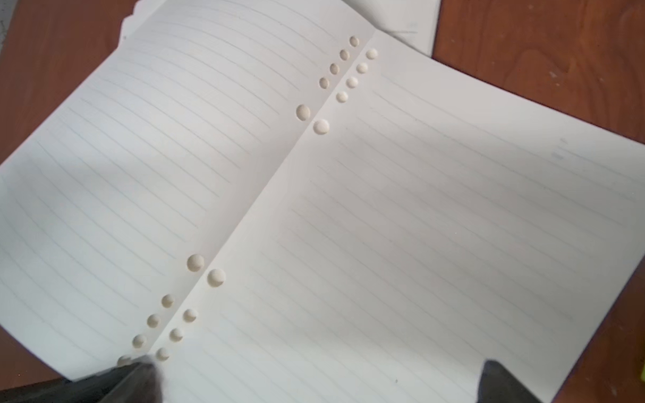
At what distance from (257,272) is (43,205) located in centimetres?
11.3

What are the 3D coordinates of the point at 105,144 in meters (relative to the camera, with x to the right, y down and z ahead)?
(-0.116, -0.029, 0.190)

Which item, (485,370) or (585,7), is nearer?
(485,370)

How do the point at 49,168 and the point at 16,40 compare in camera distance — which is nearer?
the point at 49,168

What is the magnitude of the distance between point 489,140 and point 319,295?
0.111 meters

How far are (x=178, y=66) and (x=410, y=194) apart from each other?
146 mm

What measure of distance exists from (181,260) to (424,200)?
0.127 metres

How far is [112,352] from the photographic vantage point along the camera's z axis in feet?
0.547

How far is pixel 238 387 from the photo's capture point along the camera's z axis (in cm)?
18.8

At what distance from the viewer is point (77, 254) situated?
0.177 m

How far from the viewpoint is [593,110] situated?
0.504 feet

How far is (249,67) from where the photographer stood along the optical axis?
20.1 centimetres

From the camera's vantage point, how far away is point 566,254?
15.1 centimetres

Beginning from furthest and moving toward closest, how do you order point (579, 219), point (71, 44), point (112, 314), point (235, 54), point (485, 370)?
1. point (71, 44)
2. point (235, 54)
3. point (112, 314)
4. point (579, 219)
5. point (485, 370)

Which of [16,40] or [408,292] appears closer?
[408,292]

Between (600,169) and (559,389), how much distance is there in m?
0.085

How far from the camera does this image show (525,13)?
6.79 inches

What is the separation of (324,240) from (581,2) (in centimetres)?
16.2

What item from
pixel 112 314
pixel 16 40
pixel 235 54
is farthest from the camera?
pixel 16 40

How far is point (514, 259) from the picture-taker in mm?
159

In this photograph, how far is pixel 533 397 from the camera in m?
0.081

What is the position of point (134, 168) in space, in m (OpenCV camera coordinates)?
(-0.098, -0.017, 0.187)

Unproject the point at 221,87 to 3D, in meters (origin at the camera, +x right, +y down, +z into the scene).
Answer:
(-0.057, -0.060, 0.197)
